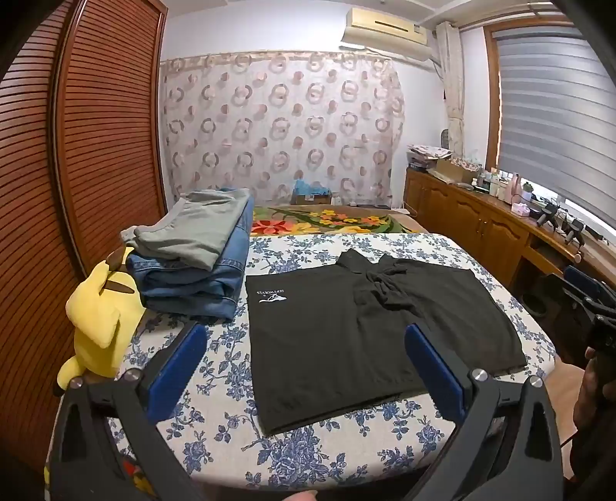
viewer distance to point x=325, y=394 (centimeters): 21
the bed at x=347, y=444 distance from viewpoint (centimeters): 17
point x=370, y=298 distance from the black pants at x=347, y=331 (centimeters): 7
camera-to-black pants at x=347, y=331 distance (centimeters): 29
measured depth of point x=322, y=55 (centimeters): 155
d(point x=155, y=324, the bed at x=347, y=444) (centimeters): 29
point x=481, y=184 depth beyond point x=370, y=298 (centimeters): 114
